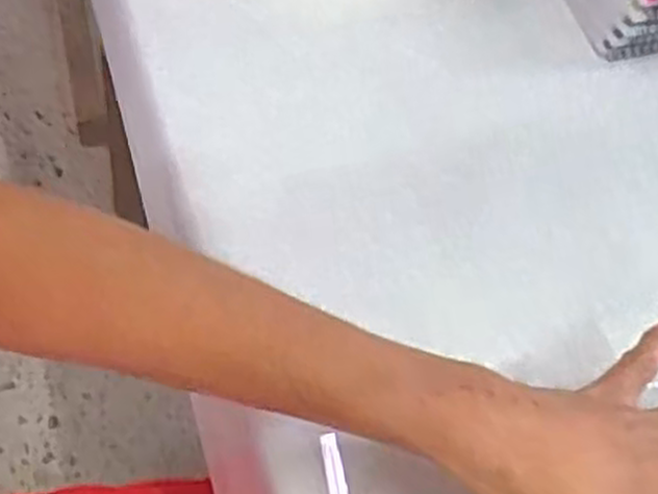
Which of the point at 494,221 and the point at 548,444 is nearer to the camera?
the point at 548,444

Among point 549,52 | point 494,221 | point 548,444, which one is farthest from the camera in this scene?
point 549,52

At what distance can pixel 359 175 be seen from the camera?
1.530 ft

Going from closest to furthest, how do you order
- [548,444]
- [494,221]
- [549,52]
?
[548,444] → [494,221] → [549,52]

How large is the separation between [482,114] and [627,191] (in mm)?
85

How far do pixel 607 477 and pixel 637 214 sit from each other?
209 mm

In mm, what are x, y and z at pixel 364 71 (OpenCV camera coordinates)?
(20, -103, 491)

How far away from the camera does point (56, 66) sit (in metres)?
1.251

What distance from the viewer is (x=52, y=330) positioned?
0.313m

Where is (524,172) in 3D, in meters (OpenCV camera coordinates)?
(0.103, -0.043, 0.483)

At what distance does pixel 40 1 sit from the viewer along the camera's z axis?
1236 mm

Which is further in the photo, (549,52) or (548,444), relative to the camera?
(549,52)

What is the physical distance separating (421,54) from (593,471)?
0.265m

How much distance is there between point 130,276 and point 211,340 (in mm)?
37

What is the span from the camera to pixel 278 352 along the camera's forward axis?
0.300m

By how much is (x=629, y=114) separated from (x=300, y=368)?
303 millimetres

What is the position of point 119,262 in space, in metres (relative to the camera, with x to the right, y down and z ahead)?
(-0.078, 0.006, 0.301)

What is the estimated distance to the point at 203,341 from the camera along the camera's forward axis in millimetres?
301

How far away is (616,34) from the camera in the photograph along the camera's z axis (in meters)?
0.514

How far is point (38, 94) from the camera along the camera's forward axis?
1280 mm

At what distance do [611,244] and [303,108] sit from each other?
0.177 m

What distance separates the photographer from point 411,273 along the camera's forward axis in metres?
0.460
